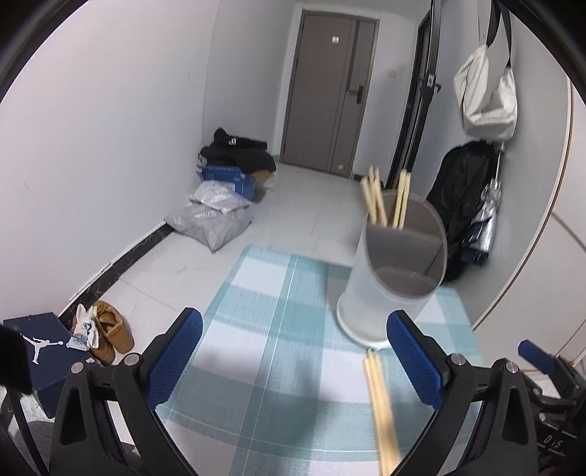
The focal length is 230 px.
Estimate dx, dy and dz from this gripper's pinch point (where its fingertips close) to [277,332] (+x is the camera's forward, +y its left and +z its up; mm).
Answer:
(147, 20, -71)

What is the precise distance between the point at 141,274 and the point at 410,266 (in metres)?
1.019

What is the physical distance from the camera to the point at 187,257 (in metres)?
0.994

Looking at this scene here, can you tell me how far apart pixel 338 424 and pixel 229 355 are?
147mm

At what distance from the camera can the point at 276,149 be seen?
8.120 ft

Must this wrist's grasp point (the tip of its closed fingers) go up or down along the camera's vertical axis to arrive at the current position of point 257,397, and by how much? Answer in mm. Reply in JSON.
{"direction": "down", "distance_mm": 121}

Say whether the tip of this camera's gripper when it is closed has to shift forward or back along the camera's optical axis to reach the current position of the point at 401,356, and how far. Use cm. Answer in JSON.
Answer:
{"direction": "back", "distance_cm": 4.4}

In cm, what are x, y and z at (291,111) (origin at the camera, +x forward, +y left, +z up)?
(221.1, 0.9, 157.3)

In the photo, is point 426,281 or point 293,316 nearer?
point 426,281

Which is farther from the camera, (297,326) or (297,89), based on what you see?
(297,89)

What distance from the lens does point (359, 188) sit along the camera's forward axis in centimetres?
222.9

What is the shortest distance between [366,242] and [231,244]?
98.6 cm

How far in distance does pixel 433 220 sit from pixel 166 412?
0.383 metres

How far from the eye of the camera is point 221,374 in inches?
8.45

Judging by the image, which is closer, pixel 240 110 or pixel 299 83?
pixel 240 110

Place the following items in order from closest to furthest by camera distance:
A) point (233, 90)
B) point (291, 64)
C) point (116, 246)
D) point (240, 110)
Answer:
point (116, 246)
point (233, 90)
point (240, 110)
point (291, 64)

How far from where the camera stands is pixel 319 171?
2.539 meters

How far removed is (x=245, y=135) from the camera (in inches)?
67.26

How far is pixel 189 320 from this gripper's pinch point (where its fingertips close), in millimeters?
60

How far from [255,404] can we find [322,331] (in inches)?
5.32

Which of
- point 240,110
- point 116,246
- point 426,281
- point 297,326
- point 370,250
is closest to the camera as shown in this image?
point 426,281

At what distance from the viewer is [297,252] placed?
1160 mm

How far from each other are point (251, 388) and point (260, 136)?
2.231 meters

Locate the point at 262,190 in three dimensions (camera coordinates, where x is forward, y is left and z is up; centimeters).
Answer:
(175.8, 24.1, 47.7)

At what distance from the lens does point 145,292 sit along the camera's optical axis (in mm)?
776

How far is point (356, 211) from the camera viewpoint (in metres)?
1.714

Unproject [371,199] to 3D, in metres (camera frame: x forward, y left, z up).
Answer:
(0.242, -0.090, 0.058)
